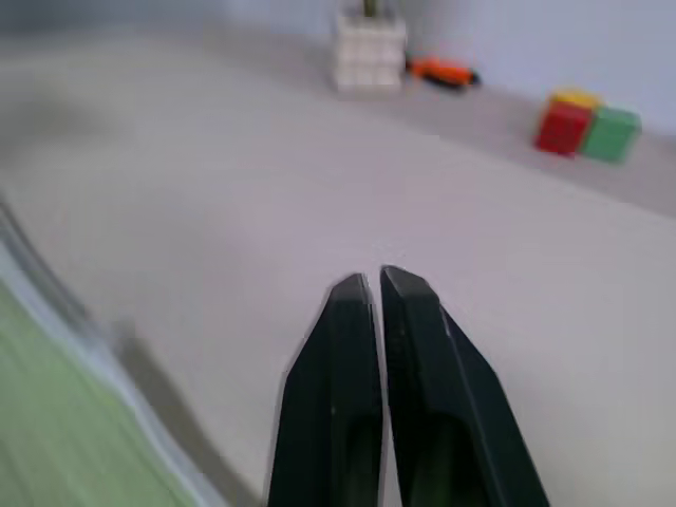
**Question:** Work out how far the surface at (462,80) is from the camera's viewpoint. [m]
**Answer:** 0.530m

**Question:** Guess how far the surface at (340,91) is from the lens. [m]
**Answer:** 0.479m

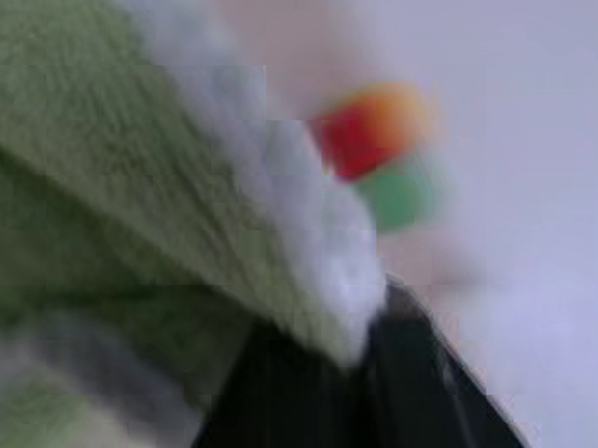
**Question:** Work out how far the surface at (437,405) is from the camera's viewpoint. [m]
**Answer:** 0.065m

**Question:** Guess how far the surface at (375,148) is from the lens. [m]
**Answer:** 0.414m

